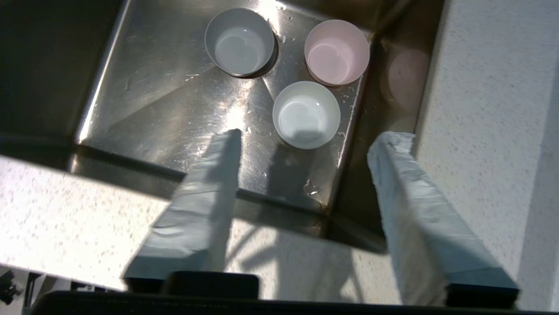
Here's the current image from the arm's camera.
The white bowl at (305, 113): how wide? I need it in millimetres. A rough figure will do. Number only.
129
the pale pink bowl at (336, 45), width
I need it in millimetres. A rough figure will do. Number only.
127
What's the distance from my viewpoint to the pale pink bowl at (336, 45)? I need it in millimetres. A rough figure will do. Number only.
569
